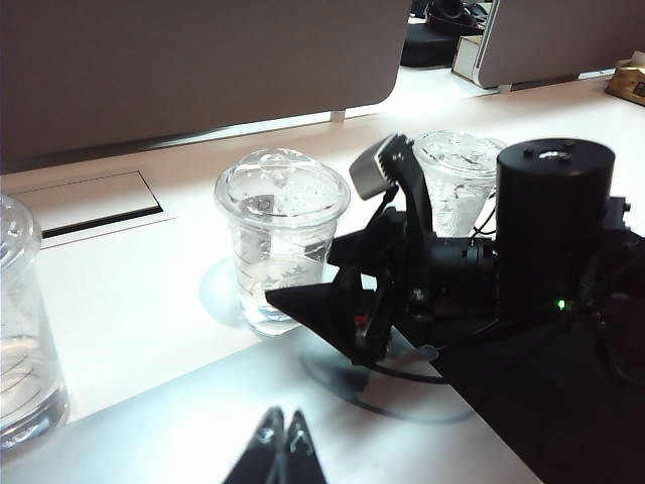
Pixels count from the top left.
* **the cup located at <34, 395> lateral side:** Left
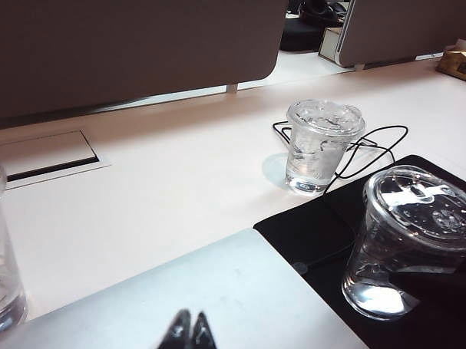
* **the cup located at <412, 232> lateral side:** Right
